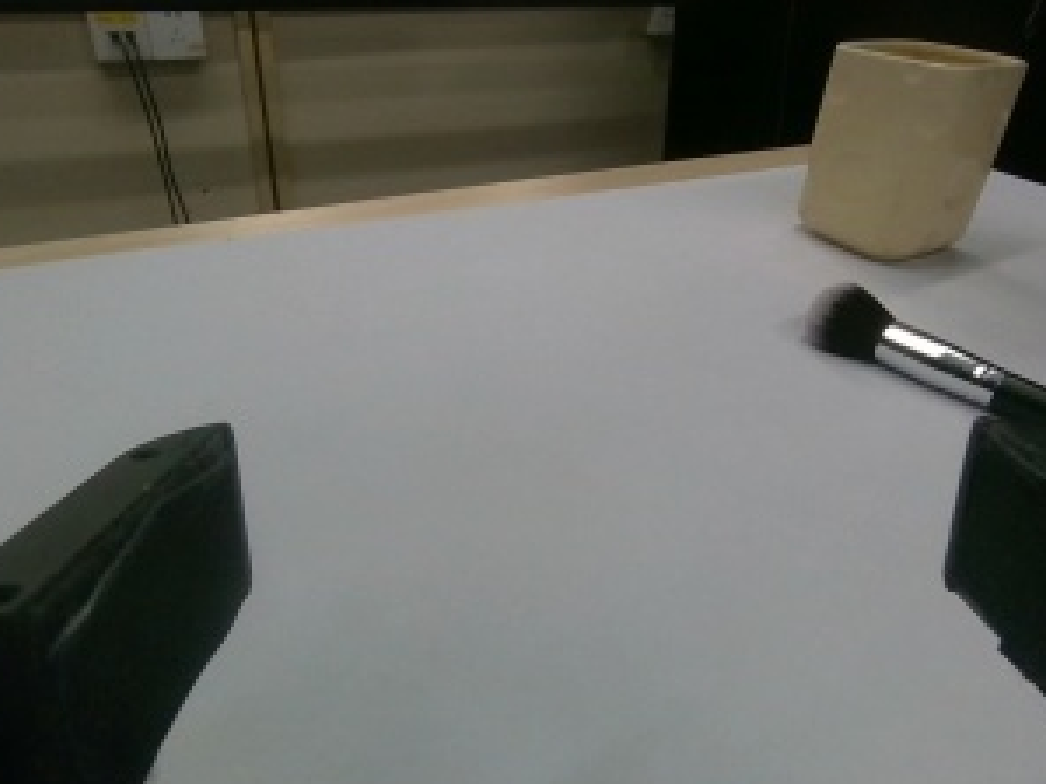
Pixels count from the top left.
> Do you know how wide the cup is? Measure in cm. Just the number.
9.8
